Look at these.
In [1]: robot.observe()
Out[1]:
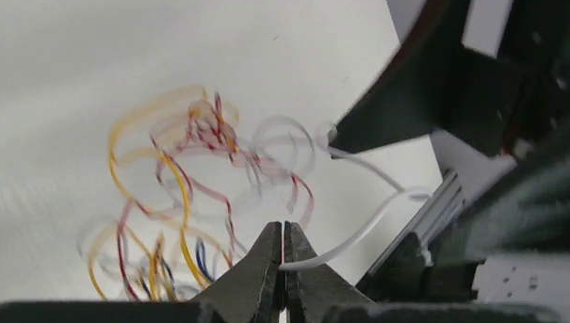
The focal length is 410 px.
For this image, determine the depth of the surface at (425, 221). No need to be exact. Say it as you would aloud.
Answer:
Seventy-two centimetres.
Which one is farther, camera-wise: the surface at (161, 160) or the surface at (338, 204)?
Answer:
The surface at (338, 204).
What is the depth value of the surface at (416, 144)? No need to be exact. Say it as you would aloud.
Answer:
Seventy-three centimetres.
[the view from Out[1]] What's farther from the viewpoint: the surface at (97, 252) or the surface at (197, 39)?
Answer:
The surface at (197, 39).
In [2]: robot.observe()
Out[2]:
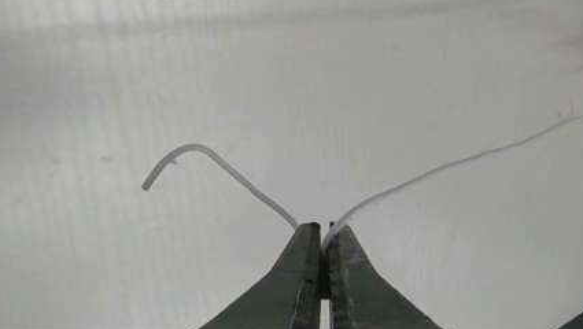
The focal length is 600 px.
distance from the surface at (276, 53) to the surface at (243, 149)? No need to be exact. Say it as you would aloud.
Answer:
Five centimetres.
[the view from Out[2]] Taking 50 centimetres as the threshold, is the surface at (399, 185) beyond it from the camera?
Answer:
No.
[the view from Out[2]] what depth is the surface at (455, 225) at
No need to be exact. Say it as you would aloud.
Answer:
Forty-one centimetres.
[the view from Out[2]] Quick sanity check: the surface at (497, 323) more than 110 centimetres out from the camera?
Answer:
No.
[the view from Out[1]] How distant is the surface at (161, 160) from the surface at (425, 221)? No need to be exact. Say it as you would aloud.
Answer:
Fifty centimetres.
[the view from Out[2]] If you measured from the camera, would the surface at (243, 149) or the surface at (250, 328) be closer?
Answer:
The surface at (250, 328).
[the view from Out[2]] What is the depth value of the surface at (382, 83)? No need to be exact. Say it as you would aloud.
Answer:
Thirty-three centimetres.
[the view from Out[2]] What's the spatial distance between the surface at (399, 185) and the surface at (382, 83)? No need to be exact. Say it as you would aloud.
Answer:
Seven centimetres.
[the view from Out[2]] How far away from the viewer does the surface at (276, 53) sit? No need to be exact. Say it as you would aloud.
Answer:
Twenty-eight centimetres.
